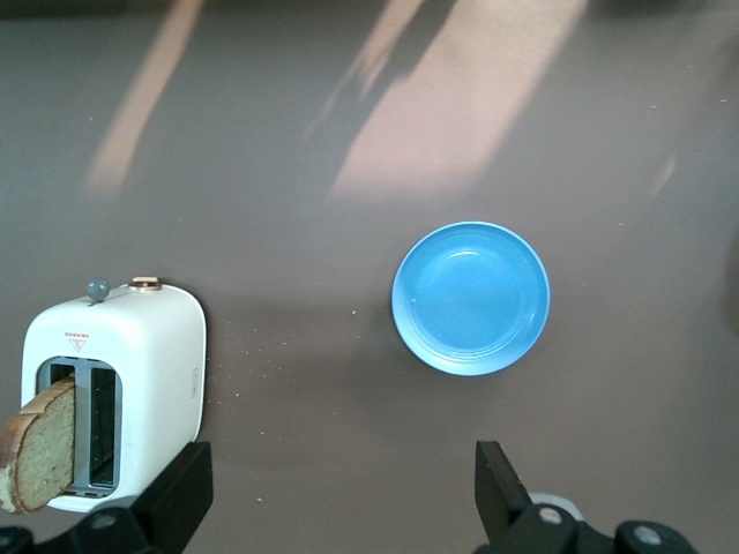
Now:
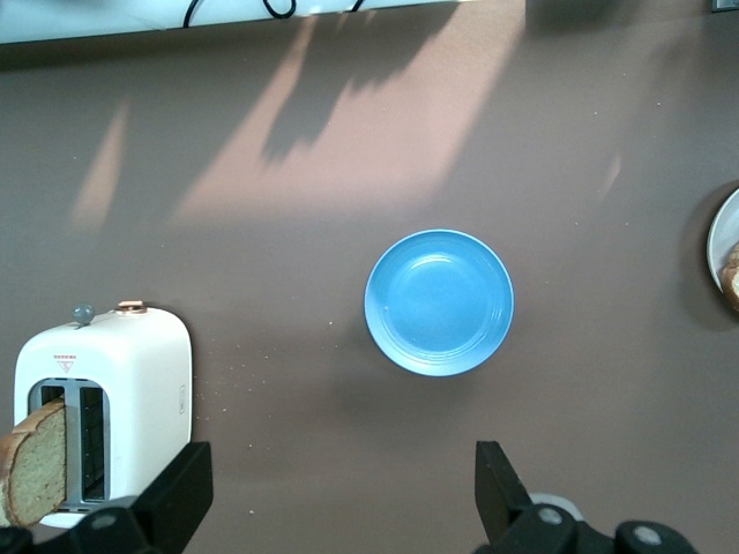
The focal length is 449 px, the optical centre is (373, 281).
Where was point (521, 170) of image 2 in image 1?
[568, 163]
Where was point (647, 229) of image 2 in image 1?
[695, 235]
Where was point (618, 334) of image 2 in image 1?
[653, 343]
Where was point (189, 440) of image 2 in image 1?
[199, 425]
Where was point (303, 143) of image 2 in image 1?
[336, 119]
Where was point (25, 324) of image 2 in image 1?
[33, 293]
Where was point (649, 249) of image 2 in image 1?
[696, 257]
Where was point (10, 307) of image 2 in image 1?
[18, 274]
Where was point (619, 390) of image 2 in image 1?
[649, 401]
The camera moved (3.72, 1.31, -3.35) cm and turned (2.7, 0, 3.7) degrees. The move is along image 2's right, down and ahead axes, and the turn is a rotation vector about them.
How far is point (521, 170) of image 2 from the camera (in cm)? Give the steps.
Match in image 1: (568, 163)
Lens distortion: small
Corrected for the turn = (568, 163) rotated by (-2.7, 0, -3.7) degrees = (558, 173)
Disparity in x = 558 - 521 = 37 px
Pixels from centre = 558 - 373 = 185 px
Depth = (focal length · move right - pixels from centre · move ahead) / disparity = (449 · 3.72 - 185 · (-3.35)) / 37 = (1670.28 - (-619.75)) / 37 = 2290.03 / 37 = 61.9 cm
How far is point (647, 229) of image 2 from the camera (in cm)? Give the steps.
Match in image 1: (695, 235)
Lens distortion: small
Corrected for the turn = (695, 235) rotated by (-2.7, 0, -3.7) degrees = (691, 236)
Disparity in x = 691 - 647 = 44 px
Pixels from centre = 691 - 373 = 318 px
Depth = (focal length · move right - pixels from centre · move ahead) / disparity = (449 · 3.72 - 318 · (-3.35)) / 44 = (1670.28 - (-1065.3)) / 44 = 2735.58 / 44 = 62.2 cm
